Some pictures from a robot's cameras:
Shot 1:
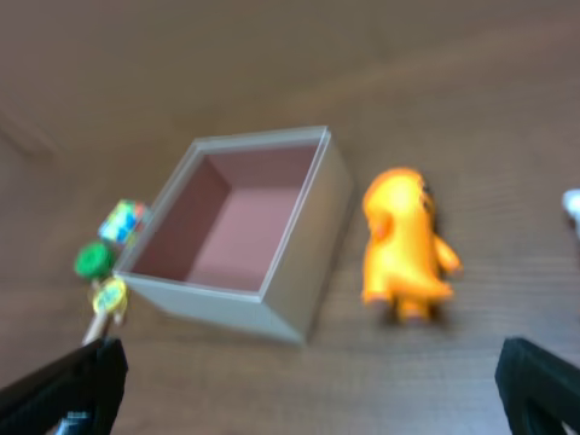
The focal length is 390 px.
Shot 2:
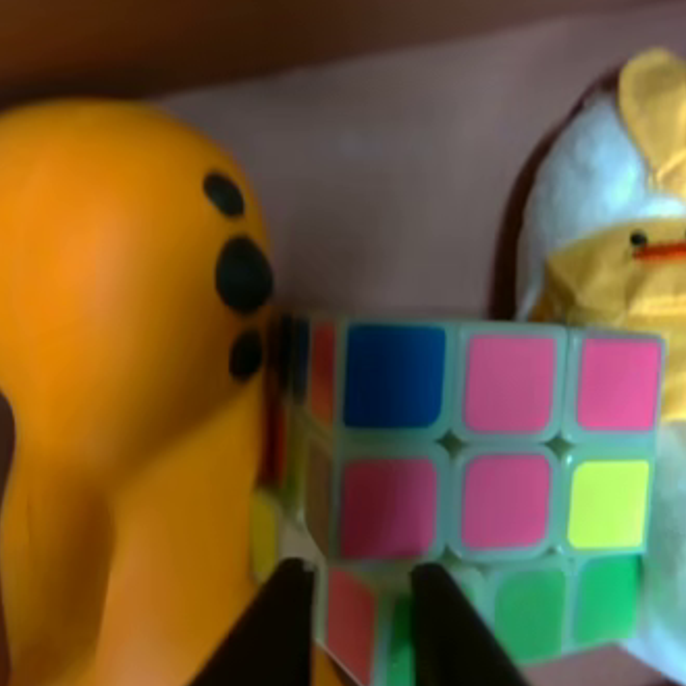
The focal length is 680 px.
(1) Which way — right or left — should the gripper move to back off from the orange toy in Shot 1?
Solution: Left
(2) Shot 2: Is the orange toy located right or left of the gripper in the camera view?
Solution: Left
